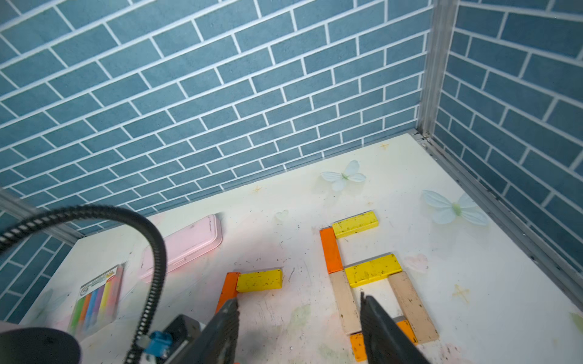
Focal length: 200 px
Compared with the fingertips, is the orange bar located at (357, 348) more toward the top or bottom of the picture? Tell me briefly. The orange bar located at (357, 348) is nearer the bottom of the picture than the fingertips.
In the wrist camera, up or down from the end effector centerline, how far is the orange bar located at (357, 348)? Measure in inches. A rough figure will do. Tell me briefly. 9 in down in the wrist view.
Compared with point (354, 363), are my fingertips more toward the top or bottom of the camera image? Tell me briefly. The fingertips are closer to the top edge than point (354, 363).
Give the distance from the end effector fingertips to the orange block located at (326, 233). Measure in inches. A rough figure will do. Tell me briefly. Something like 14 in.
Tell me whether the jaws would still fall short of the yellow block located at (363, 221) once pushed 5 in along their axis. yes
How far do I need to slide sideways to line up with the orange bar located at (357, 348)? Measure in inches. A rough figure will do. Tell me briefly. 4 in to the right.
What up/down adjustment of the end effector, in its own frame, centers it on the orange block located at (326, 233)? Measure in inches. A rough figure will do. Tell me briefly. Go 7 in down.
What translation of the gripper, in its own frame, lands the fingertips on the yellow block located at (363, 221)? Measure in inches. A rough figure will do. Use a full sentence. You'd move 6 in to the right, 6 in down and 11 in forward.
